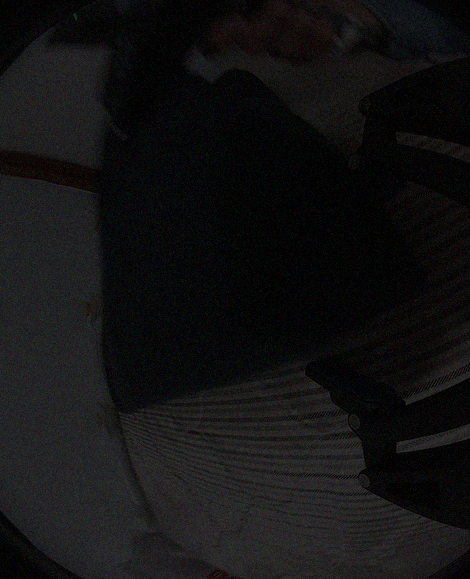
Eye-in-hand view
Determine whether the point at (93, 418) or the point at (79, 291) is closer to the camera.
The point at (93, 418)
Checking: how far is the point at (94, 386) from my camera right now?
35.6cm
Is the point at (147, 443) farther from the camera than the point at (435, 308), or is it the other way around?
The point at (147, 443)
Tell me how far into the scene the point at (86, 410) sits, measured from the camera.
33.9cm
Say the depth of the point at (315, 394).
11.7cm
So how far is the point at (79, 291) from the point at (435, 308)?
62.6cm
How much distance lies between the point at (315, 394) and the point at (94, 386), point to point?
46.4cm
